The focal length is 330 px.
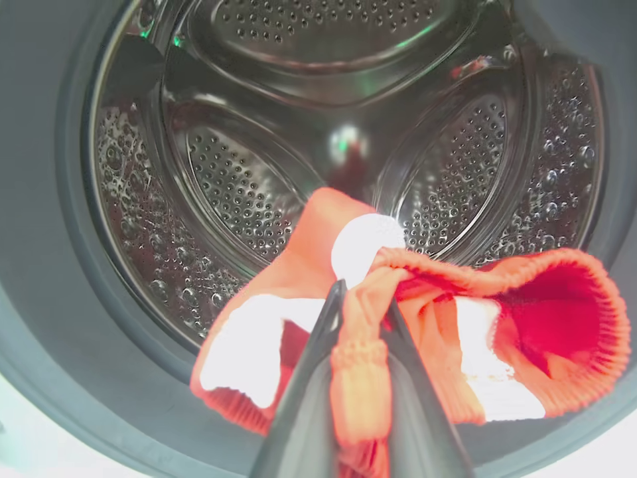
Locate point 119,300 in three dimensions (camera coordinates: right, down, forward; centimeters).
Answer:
(-11.8, 3.7, 20.4)

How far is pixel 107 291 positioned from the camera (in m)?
0.20

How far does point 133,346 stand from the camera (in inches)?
7.59

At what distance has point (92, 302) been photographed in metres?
0.19

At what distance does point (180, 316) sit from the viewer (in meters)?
0.23

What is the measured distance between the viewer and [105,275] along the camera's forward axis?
0.20 m

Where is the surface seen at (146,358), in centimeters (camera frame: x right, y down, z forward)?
(-9.9, 6.9, 19.4)

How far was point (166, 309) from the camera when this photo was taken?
0.743 feet

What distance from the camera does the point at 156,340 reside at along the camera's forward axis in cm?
20.5

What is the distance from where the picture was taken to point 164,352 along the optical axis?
0.20 metres

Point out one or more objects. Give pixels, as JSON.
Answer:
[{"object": "steel drum", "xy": [355, 99]}, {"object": "clothes", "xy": [528, 332]}]
